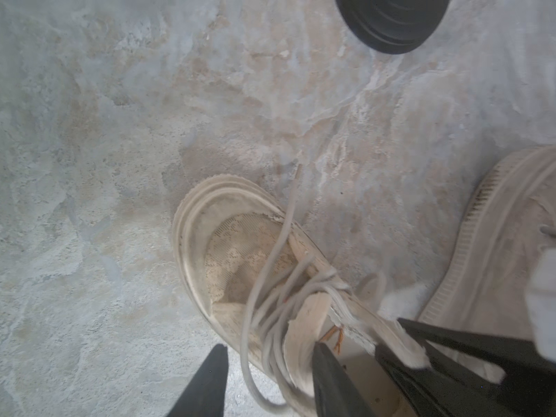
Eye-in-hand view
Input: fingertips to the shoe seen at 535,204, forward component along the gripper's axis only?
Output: around 11.7 centimetres
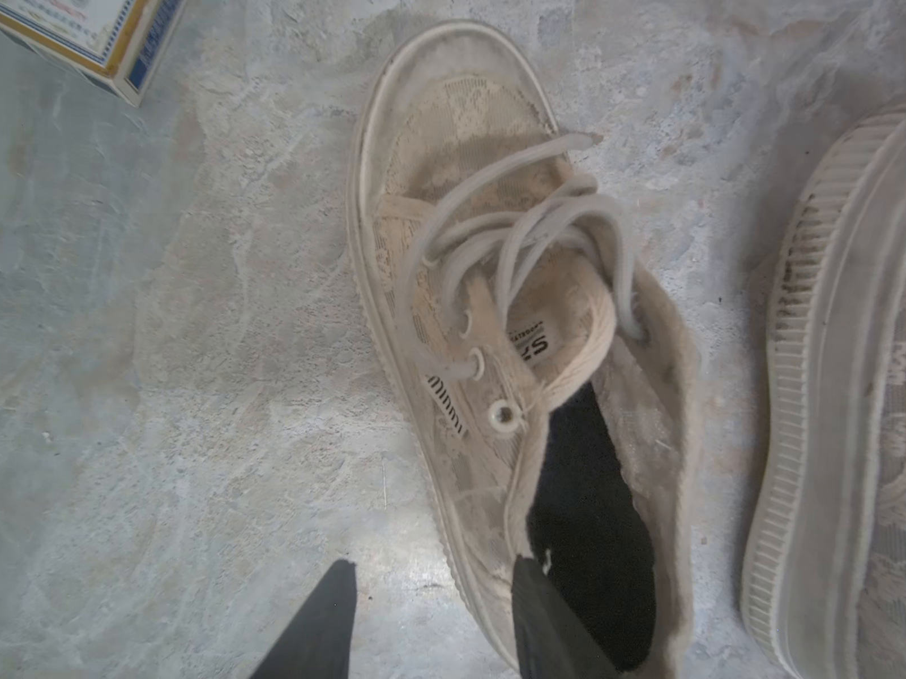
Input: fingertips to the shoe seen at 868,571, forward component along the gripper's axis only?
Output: around 4.5 centimetres
